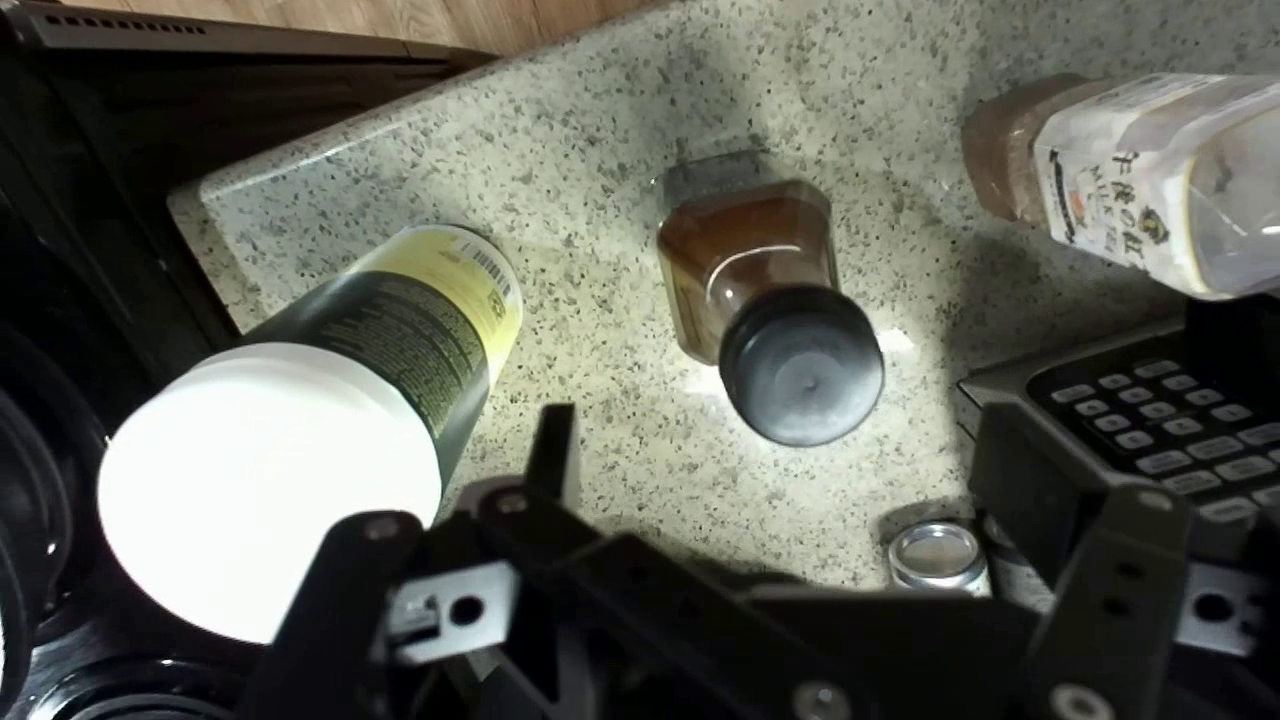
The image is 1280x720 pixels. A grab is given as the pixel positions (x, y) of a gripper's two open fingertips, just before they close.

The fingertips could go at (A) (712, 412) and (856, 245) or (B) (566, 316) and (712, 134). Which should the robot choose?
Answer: A

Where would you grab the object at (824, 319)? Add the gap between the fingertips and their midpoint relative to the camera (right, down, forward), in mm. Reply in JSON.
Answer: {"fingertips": [[693, 392], [885, 283]], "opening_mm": 64, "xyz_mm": [42, -7, 217]}

